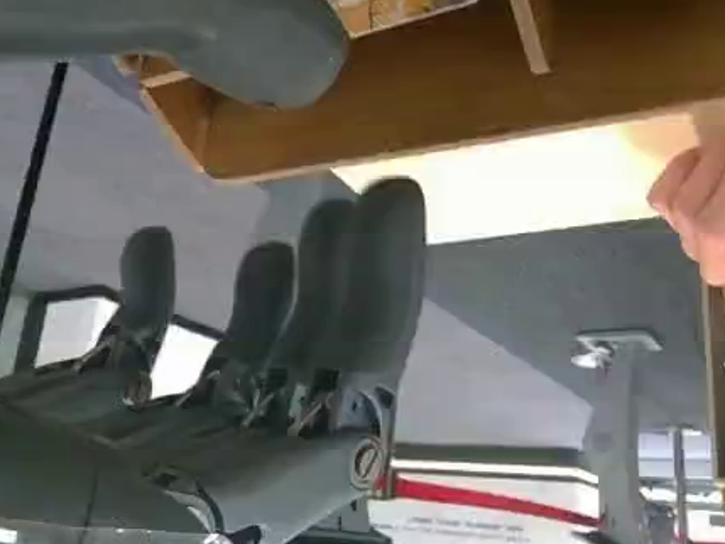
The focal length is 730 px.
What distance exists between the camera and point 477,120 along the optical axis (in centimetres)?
17.7

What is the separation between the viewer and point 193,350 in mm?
2889

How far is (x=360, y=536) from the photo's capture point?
1.25 metres

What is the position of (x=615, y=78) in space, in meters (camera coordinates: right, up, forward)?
(0.056, 0.043, 0.165)

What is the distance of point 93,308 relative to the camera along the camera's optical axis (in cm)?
280.7

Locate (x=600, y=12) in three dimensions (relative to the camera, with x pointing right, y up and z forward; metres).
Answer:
(0.054, 0.060, 0.172)

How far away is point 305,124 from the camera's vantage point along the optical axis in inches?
7.89

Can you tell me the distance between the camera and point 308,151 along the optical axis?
0.646 feet

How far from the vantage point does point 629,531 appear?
2.87m

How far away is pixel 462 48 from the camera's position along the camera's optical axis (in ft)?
0.61

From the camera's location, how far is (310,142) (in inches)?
7.77
